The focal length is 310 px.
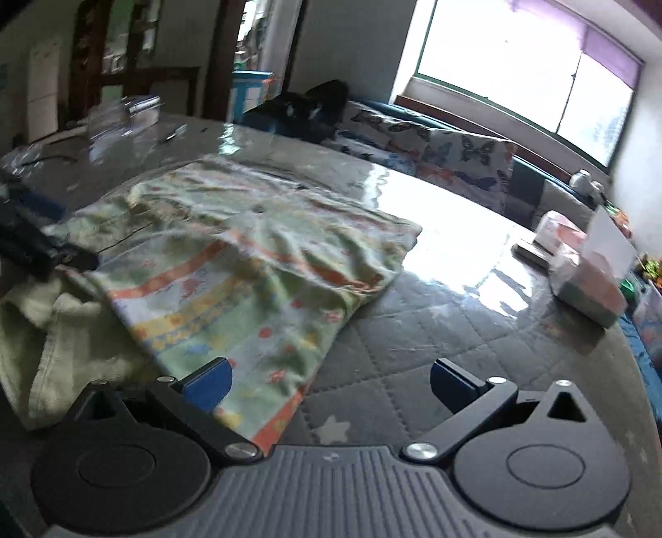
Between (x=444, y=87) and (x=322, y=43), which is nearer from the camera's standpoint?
(x=322, y=43)

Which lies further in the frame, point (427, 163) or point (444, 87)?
point (444, 87)

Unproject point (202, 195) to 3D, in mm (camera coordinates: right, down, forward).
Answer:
(-157, -111, 341)

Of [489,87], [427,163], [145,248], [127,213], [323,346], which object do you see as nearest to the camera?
[323,346]

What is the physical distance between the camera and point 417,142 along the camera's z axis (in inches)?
66.78

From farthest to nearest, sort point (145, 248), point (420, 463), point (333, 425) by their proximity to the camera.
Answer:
point (145, 248), point (333, 425), point (420, 463)

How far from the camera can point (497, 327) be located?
0.884ft

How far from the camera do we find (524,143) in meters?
2.05

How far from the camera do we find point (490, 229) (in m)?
0.47

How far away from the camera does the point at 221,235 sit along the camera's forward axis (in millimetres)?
277

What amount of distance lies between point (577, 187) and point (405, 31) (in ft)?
5.26

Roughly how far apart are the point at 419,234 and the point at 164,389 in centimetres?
32.6

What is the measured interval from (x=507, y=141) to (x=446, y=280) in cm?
179.7

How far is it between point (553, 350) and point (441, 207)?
304 mm

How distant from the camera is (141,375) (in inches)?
5.66

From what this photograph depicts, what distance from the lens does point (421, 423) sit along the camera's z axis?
0.577 ft

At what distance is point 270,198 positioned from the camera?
36.5cm

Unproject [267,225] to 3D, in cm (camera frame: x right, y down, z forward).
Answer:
(-6.7, -6.4, 31.5)

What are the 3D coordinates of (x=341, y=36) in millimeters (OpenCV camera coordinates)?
(72, -1779, 1655)

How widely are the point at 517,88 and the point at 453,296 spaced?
2843 millimetres

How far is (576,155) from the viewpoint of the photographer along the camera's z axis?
6.211ft

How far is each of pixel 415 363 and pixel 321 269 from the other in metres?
0.11

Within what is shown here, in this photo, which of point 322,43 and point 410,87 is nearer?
point 322,43
